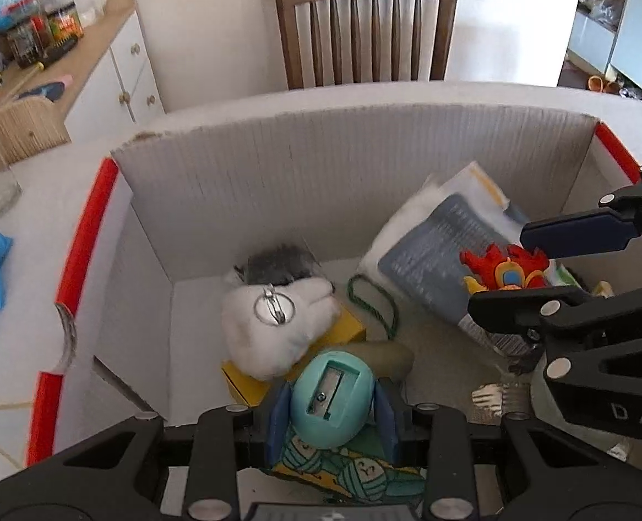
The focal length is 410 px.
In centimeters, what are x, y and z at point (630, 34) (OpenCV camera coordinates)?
(183.1, -141.2, 166.7)

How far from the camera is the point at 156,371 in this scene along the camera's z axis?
0.206 meters

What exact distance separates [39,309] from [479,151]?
0.321 m

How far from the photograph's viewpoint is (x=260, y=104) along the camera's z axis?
41.4 cm

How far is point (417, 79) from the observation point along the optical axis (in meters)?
1.043

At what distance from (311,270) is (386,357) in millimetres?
78

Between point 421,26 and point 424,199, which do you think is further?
point 421,26

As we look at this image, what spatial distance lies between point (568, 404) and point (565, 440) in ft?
0.054

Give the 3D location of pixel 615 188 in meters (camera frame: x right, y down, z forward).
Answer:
(0.166, -0.044, 0.188)

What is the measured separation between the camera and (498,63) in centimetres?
112.0

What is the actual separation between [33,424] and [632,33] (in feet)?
9.408

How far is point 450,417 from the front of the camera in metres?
0.096

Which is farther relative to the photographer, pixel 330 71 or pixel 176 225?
pixel 330 71

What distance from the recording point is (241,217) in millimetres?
234

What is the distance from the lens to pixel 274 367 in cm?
17.1

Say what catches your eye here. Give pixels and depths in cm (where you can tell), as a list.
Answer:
- white cardboard box (336, 155): 21.2 cm
- dragon (504, 268): 16.0 cm
- teal egg-shaped pencil sharpener (333, 400): 14.1 cm
- yellow block (248, 380): 18.6 cm
- green cord (375, 298)
- yarn-print card (353, 474): 14.6 cm

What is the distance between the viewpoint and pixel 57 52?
553 mm

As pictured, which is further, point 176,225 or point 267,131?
point 176,225
